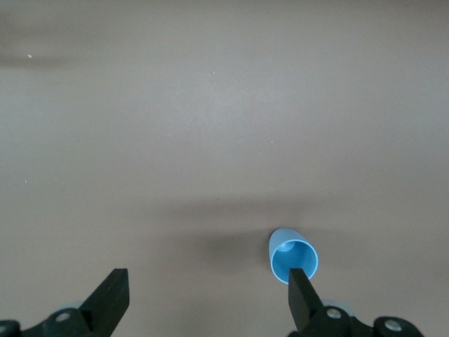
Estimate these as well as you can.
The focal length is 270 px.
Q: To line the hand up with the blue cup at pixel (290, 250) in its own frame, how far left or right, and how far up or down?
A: right 0.138 m and down 0.130 m
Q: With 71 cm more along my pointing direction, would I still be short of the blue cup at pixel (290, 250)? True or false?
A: false
